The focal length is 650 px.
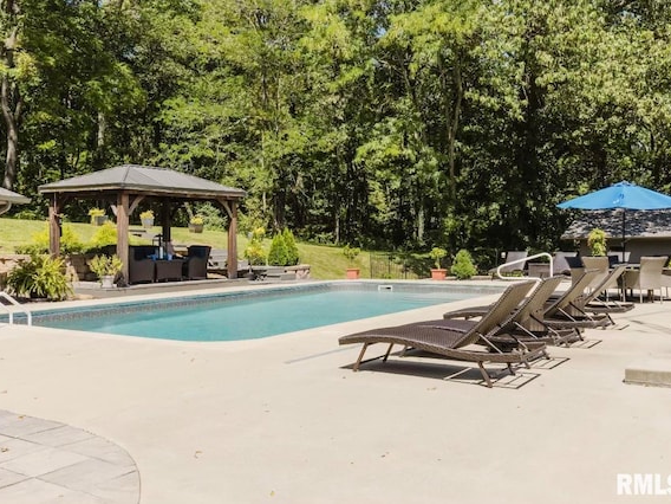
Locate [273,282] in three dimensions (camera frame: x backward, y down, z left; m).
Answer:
(-20.10, 0.94, 1.93)

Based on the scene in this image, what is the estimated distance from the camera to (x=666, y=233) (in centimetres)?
2095

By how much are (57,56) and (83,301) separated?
1587cm

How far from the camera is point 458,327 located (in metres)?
6.35

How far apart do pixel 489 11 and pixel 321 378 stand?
63.0ft

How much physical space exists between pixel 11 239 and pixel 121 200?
19.3ft

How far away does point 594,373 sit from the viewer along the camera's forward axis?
19.9 ft

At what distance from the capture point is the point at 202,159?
108 feet

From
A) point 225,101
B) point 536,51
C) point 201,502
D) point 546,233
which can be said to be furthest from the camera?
point 225,101

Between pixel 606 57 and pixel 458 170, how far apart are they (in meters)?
7.97

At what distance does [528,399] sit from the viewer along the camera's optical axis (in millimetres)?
5119

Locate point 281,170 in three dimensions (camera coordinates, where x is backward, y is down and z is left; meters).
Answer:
(-29.62, -3.71, 2.47)

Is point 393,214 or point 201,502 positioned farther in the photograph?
point 393,214

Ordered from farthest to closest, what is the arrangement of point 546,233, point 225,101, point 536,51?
1. point 225,101
2. point 546,233
3. point 536,51

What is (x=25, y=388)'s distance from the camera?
5.75m

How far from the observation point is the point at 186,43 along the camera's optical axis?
106 feet

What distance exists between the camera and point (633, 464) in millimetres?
3604

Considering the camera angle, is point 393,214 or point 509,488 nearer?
point 509,488

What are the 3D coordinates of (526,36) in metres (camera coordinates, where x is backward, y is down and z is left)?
(-22.18, -7.38, -6.53)

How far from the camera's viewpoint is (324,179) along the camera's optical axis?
109 feet

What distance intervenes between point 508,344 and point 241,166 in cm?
2513

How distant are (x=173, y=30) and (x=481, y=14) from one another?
16.9 metres
